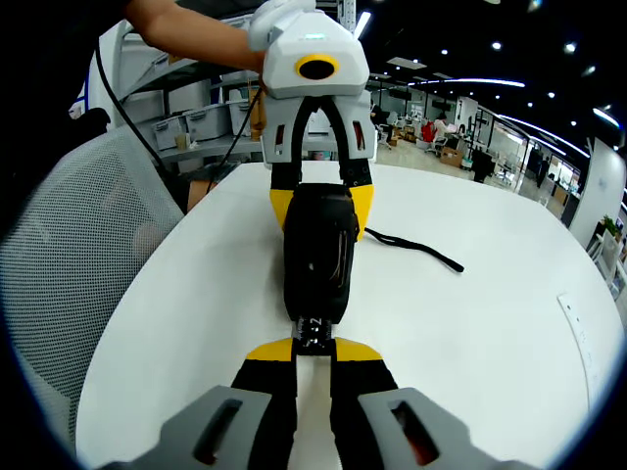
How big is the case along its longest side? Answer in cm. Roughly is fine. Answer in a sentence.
It's 9 centimetres long.
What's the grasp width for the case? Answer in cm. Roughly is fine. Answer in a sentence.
It measures about 4 centimetres.
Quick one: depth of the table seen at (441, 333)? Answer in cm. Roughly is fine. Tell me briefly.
Around 13 centimetres.
